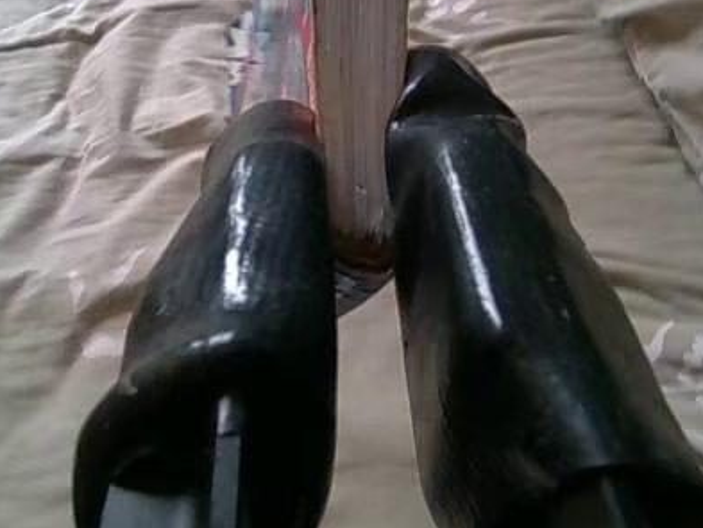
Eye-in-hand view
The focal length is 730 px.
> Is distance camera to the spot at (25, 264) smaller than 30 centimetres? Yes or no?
no
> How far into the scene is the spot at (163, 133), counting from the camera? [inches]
19.9 inches
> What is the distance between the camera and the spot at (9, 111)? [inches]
21.0 inches
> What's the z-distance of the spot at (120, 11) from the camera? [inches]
22.9 inches
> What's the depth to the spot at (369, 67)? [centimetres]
7.6 centimetres
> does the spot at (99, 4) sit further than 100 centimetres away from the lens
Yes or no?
no
